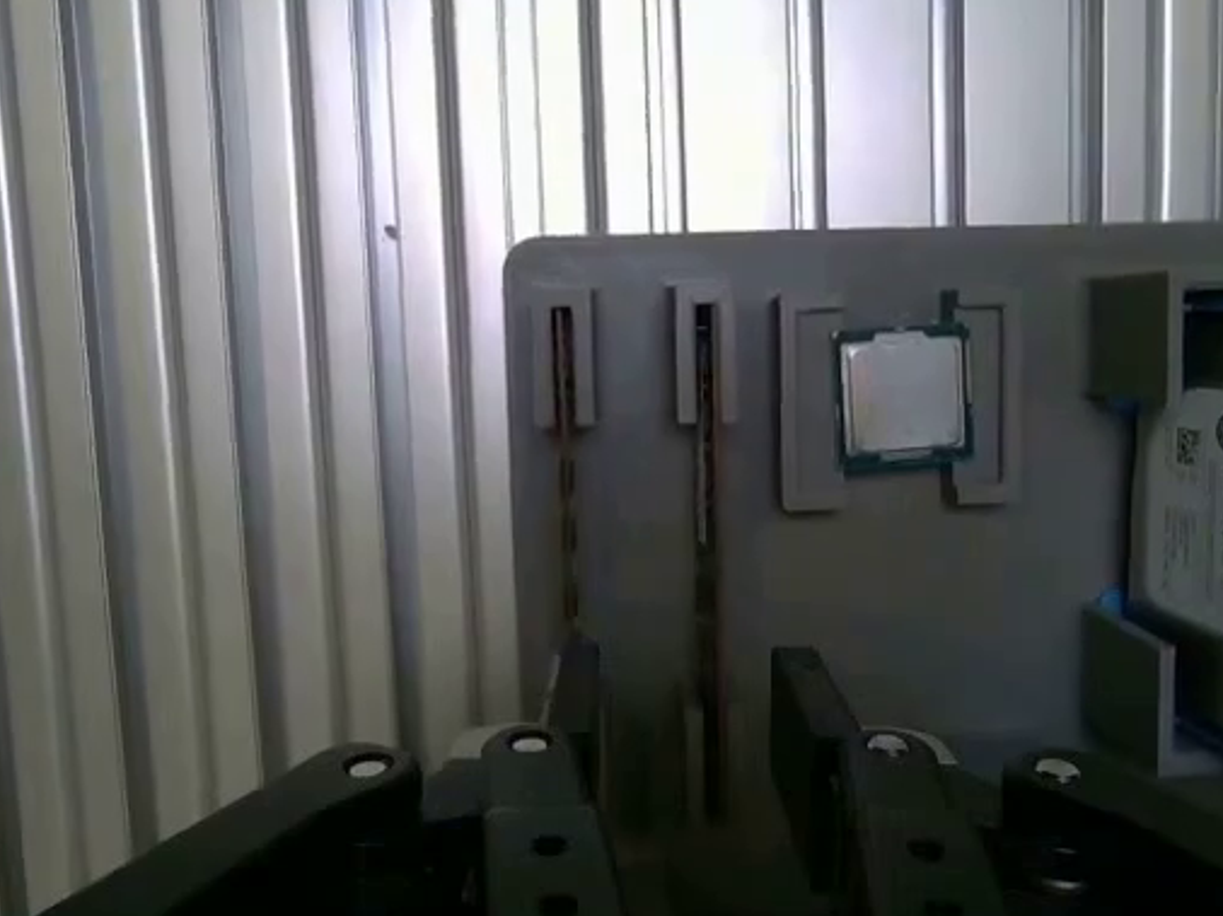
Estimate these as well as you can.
- true width of the processor chip: 1.4 inches.
- straight-line distance the processor chip located at column 902, row 409 to the grey parts tray located at column 941, row 586: 2.1 inches.
